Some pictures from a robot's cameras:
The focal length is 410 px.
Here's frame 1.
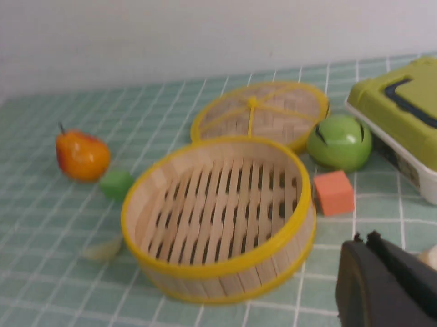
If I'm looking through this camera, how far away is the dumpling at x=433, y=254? 39.4 cm
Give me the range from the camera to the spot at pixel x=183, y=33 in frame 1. 81.6 cm
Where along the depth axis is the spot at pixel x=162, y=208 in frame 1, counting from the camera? 53.1 cm
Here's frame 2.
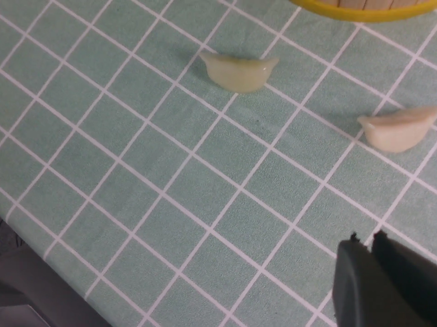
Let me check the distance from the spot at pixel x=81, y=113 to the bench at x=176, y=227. 13.1 cm
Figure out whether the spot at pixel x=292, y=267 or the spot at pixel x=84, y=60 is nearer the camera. the spot at pixel x=292, y=267
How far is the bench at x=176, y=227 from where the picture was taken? 32.6 cm
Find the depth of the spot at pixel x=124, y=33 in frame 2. 36.6 cm
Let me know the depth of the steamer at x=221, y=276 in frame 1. 39.8 cm
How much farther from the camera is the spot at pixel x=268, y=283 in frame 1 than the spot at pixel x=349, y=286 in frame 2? 33.6 cm
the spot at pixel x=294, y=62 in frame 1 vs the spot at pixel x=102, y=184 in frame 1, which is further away the spot at pixel x=294, y=62 in frame 1
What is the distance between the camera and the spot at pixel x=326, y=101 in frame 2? 32.9 cm
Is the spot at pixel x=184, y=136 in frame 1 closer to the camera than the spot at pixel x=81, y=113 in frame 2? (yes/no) no
